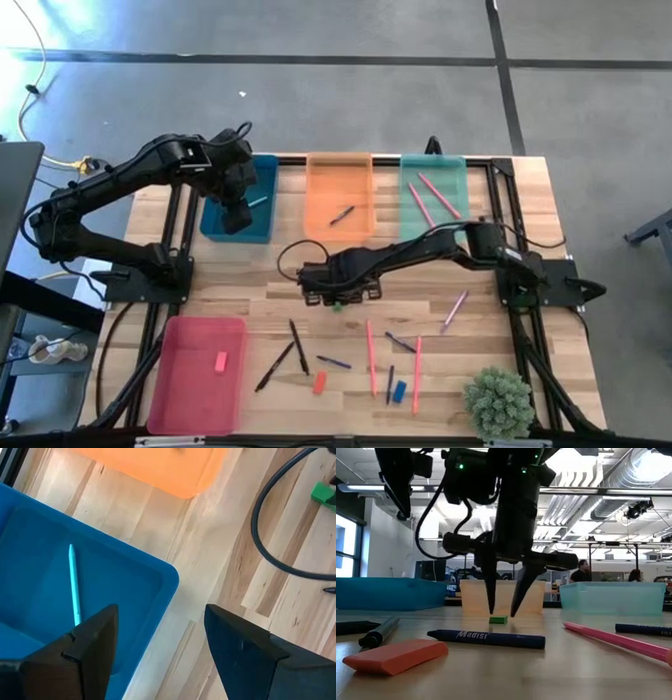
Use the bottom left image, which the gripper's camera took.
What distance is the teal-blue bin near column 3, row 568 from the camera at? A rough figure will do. 32 centimeters
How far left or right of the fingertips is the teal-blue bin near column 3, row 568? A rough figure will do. left 21 centimeters
